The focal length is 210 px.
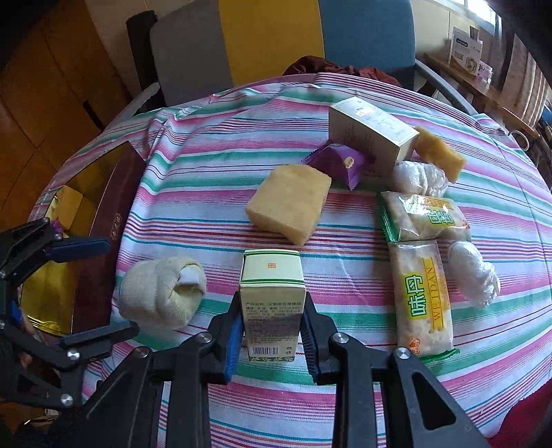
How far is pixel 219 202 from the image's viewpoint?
0.214m

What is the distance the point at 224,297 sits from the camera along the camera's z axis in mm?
166

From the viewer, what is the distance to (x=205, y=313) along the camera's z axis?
161mm

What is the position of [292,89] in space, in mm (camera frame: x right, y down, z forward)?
(33, -238, 271)

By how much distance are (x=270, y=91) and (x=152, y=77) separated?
3.054 ft

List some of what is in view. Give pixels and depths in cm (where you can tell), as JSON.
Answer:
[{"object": "white box", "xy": [466, 49]}, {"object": "dark red cloth", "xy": [332, 67], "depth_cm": 40.2}, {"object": "long wooden shelf", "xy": [472, 80]}]

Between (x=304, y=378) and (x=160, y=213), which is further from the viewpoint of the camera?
(x=160, y=213)

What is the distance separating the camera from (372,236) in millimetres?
173

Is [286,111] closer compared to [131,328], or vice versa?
[131,328]

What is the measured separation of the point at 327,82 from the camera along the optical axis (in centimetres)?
28.3

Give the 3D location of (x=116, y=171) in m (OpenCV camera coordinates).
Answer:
(-0.195, -0.087, 0.205)

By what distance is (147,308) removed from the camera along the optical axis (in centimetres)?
12.8

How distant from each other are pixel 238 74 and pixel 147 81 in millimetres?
530

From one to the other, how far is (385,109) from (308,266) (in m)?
0.300

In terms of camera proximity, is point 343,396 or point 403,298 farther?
point 403,298

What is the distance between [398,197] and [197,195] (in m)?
0.205

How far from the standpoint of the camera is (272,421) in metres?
0.113

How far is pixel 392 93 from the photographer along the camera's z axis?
0.884ft
